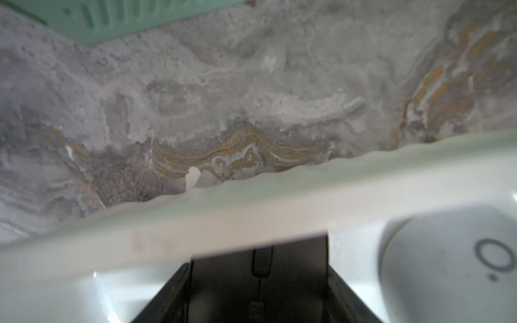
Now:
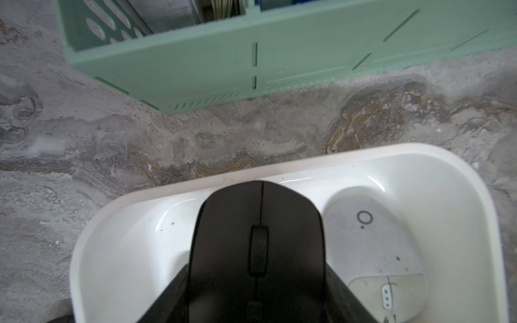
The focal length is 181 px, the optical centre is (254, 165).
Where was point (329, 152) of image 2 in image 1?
[410, 116]
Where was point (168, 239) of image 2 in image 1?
[118, 273]
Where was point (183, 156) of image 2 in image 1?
[127, 129]
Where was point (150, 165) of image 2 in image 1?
[70, 147]
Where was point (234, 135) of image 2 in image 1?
[222, 85]
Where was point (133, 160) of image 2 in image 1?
[37, 140]
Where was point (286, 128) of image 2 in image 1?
[326, 67]
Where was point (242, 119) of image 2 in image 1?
[237, 51]
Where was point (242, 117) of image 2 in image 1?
[237, 46]
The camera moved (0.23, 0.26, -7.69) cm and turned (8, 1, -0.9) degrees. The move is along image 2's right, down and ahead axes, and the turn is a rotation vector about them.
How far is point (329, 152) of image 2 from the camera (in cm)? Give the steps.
In image 1: (410, 116)
Lens distortion: small
Corrected for the turn = (410, 116) rotated by (-8, -1, 0.9) degrees = (401, 145)
Disparity in x = 401 - 329 = 72 px
Pixels from centre = 401 - 254 = 147 px
Depth = (focal length × move right - pixels from centre × move ahead) / disparity = (181 × 0.23 - 147 × (-7.69)) / 72 = (41.63 - (-1130.43)) / 72 = 1172.06 / 72 = 16.3 cm
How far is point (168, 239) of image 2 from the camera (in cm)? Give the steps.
In image 1: (118, 273)
Lens distortion: small, but non-square pixels can throw off triangulation
Estimated depth ≈ 16.4 cm
